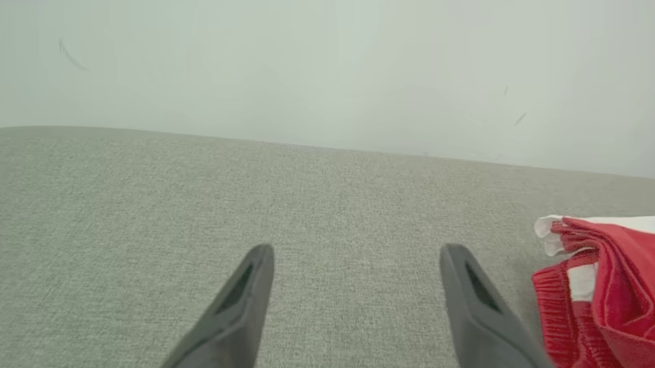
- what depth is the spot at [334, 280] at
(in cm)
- The spot at [334, 280] sits about 22.2cm away.
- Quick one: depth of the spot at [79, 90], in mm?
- I'd estimate 530mm.
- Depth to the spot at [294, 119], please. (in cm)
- I'd say 54.7cm.
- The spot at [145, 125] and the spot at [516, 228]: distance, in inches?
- 18.2in or so.
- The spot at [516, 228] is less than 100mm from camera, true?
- nope
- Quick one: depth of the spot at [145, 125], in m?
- The depth is 0.551m.
